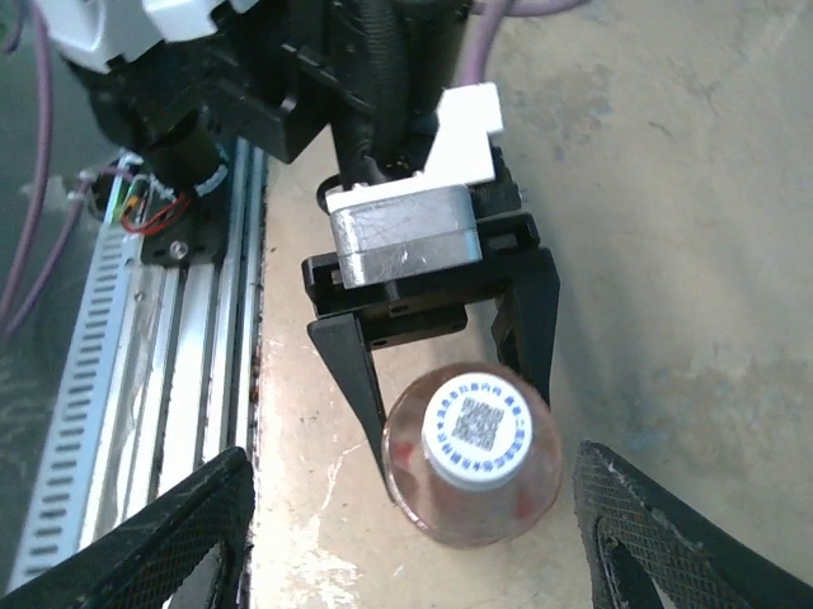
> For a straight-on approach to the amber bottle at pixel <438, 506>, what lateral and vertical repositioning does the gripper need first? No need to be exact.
Right by 1 centimeter; down by 6 centimeters
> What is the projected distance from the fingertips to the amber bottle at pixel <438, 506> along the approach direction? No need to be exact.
~4 centimeters
